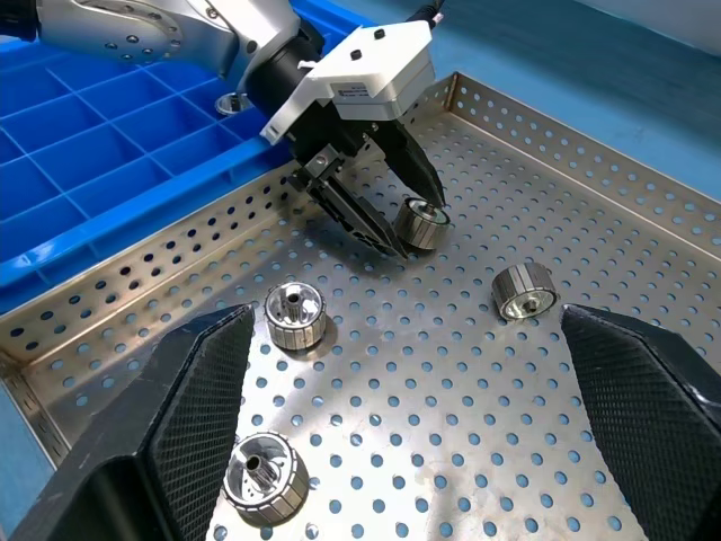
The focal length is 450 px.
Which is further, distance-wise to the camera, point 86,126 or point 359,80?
point 86,126

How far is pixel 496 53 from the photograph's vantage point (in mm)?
487

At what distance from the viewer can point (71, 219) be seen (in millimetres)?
279

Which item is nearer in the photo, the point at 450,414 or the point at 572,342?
the point at 572,342

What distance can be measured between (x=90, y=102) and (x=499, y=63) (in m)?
0.397

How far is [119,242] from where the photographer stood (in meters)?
0.247

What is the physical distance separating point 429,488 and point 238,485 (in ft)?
0.302

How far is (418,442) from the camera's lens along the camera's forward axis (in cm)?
23.1

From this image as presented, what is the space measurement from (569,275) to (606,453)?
0.803 ft

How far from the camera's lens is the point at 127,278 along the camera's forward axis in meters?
0.259

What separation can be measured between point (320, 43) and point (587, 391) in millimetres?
240

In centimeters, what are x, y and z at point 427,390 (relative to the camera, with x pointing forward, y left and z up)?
(24.9, -4.1, -6.6)

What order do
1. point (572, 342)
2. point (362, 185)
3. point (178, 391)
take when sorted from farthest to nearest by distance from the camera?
point (362, 185), point (572, 342), point (178, 391)

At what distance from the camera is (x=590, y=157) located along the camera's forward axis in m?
0.351

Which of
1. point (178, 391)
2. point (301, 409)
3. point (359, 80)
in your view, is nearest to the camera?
point (178, 391)

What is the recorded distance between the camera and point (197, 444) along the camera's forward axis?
71 mm

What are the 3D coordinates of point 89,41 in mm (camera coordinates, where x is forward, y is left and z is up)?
(218, 132, 116)

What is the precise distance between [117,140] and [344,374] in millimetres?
242

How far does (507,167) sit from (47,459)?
364 mm

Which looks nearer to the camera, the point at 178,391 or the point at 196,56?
the point at 178,391

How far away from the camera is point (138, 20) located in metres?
0.217

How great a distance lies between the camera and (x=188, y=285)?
0.927 feet

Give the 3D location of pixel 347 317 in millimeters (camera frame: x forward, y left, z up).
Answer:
(275, 4, -27)
